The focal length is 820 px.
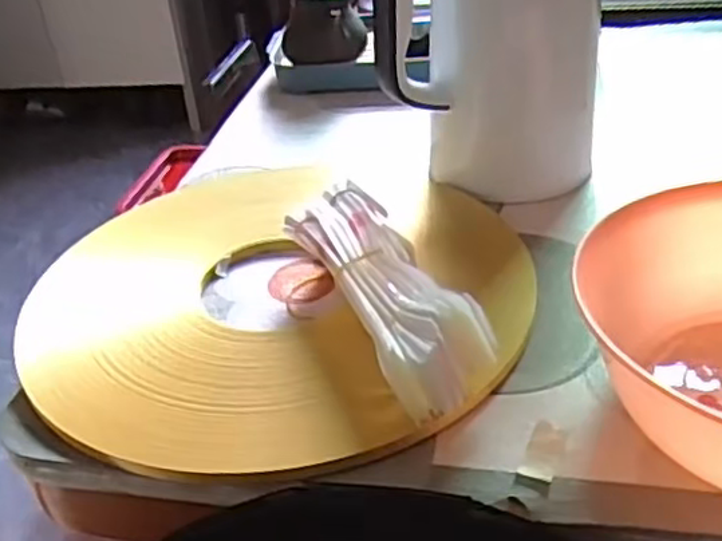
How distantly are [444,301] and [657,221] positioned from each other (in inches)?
6.88

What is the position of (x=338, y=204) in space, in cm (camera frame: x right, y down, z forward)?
(-1.7, -5.0, 62.2)

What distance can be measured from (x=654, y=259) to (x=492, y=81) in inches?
8.59

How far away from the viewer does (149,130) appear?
2364 millimetres

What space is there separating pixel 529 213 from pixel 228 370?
0.32 metres

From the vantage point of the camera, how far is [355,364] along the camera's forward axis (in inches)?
21.01

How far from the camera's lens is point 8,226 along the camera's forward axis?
1.98 meters

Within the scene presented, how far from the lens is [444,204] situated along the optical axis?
696 mm

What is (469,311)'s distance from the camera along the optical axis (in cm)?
47.7

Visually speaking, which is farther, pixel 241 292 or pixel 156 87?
pixel 156 87

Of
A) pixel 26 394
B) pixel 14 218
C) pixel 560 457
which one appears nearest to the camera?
pixel 560 457

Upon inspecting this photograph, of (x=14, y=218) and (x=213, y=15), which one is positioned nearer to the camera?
(x=14, y=218)

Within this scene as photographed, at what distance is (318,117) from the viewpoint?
90.0 centimetres

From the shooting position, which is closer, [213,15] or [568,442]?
[568,442]

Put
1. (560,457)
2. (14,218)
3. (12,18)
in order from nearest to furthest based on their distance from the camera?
(560,457), (14,218), (12,18)

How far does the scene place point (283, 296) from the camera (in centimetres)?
63.4

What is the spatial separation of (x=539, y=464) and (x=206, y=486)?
19.4cm

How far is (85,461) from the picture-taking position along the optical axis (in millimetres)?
507

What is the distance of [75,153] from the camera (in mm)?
2308

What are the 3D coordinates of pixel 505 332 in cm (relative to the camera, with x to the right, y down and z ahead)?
(9.8, 4.2, 56.1)

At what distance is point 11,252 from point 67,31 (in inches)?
28.63

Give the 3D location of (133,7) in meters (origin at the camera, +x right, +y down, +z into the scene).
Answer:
(-0.611, -0.707, 2.178)

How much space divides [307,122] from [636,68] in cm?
38.1
